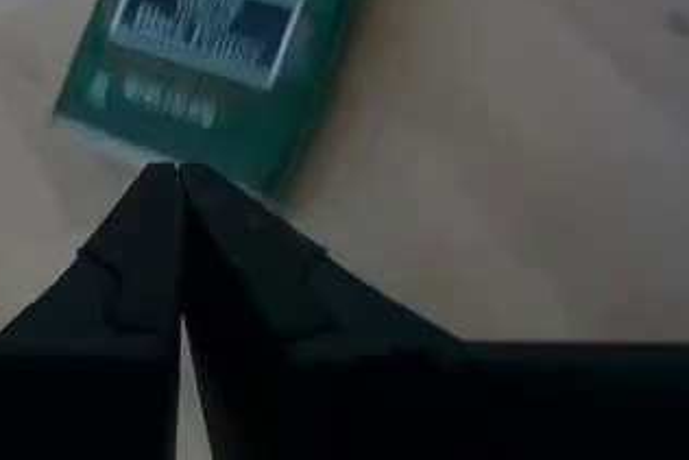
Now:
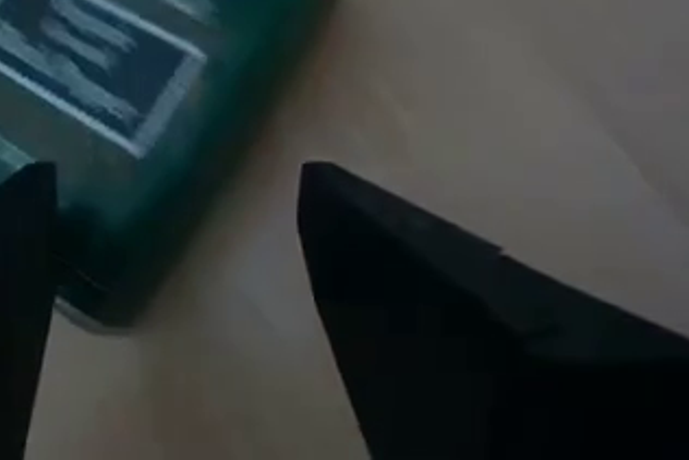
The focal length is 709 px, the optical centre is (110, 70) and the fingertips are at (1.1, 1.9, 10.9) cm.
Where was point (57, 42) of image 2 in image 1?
[187, 13]
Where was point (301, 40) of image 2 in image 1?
out of view
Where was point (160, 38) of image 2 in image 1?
out of view
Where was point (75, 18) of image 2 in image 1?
out of view
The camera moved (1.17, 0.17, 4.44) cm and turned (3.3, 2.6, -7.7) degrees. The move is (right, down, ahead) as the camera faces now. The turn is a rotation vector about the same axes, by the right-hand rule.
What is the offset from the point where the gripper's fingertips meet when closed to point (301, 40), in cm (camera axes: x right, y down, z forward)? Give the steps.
In image 1: out of view, so can't triangulate
Depth ≈ 13.8 cm
Right of the camera = (x − centre x) × depth / focal length = (301 − 110) × 13.8 / 709 = 3.7 cm
Down from the camera = (y − centre y) × depth / focal length = (40 − 70) × 13.8 / 709 = -0.6 cm
From the fingertips = (right, down, depth) − fingertips = (3.7, -0.6, 13.8) − (1.1, 1.9, 10.9) = (2.6, -2.5, 2.9) cm
Between the fingers? no
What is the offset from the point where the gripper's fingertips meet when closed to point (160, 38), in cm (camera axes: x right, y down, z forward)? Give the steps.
In image 1: out of view, so can't triangulate
Depth ≈ 12.1 cm
Right of the camera = (x − centre x) × depth / focal length = (160 − 110) × 12.1 / 709 = 0.9 cm
Down from the camera = (y − centre y) × depth / focal length = (38 − 70) × 12.1 / 709 = -0.5 cm
From the fingertips = (right, down, depth) − fingertips = (0.9, -0.5, 12.1) − (1.1, 1.9, 10.9) = (-0.2, -2.4, 1.2) cm
Between the fingers? no
